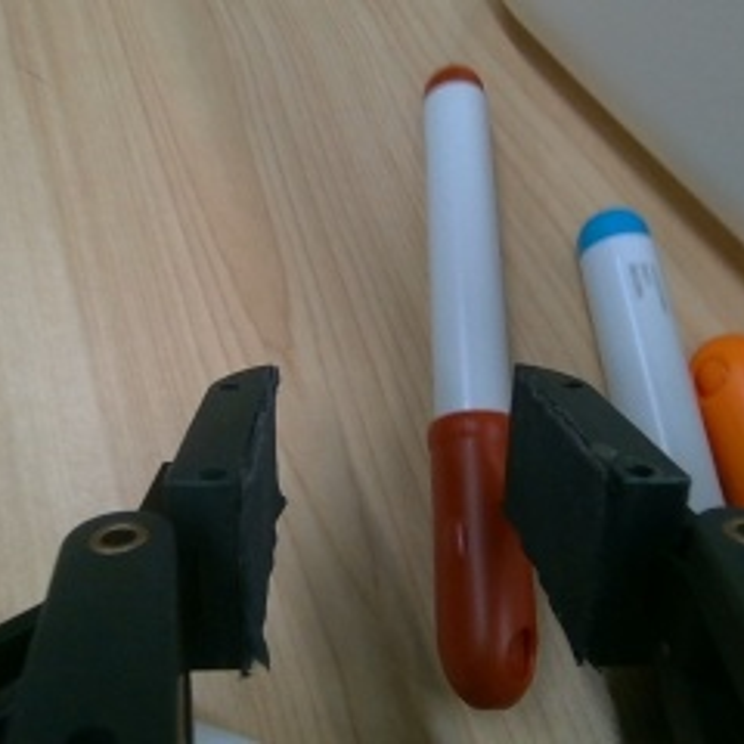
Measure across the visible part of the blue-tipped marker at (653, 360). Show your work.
Actual size ~ 1.4 cm
Opposite edges: (605, 373), (683, 353)
Size in pixels = sqrt((683 - 605)**2 + (373 - 353)**2) = 81 px
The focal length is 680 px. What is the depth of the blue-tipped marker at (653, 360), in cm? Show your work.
Depth = focal length * actual size / size in pixels = 680 * 1.4 / 81 = 11.8 cm
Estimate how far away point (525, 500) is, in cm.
8.9
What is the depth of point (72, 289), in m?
0.15
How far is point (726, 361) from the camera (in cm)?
12.4
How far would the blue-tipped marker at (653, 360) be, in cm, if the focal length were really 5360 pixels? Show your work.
Depth = focal length * actual size / size in pixels = 5360 * 1.4 / 81 = 92.6 cm
